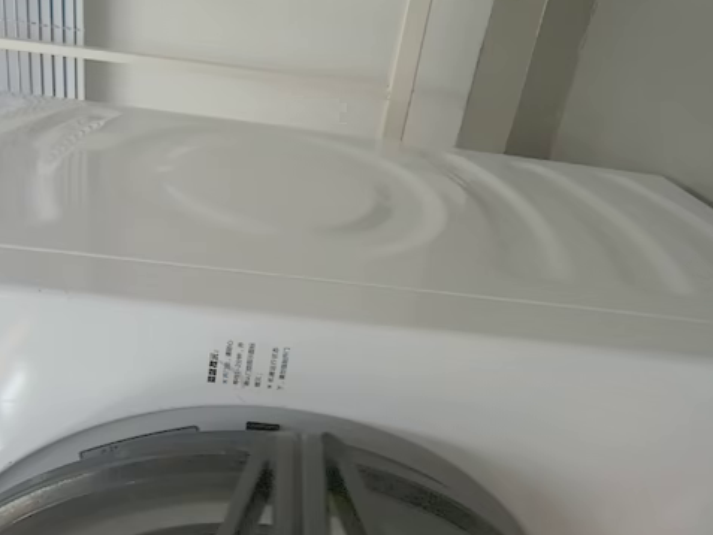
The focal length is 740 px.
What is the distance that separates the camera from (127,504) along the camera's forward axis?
43.6 centimetres

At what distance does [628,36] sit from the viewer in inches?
45.12

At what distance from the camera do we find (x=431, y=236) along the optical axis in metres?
0.622

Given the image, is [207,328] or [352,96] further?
[352,96]

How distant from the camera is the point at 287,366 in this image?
45.7 cm

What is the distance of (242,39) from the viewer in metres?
1.455

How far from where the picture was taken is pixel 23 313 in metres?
0.425

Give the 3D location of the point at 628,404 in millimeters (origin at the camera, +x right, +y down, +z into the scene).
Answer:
(179, 92, 497)

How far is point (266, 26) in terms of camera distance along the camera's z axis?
4.766 feet

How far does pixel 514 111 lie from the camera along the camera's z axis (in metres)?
1.325

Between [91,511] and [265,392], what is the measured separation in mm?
135

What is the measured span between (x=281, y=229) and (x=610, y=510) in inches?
12.73

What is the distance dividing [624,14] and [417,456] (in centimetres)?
91.9

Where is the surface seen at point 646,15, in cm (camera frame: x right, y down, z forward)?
(38.8, -33.5, 110.8)

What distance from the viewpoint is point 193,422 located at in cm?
45.0

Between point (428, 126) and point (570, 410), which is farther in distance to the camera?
point (428, 126)

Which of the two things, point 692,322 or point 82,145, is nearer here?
point 692,322

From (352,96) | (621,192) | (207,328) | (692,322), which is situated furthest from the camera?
(352,96)

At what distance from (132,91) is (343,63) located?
405mm

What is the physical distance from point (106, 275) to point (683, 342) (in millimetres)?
379

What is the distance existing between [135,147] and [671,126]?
2.171 ft

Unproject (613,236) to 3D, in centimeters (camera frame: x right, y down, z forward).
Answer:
(23.2, -2.5, 71.1)

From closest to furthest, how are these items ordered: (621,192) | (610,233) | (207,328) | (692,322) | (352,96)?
(207,328) → (692,322) → (610,233) → (621,192) → (352,96)
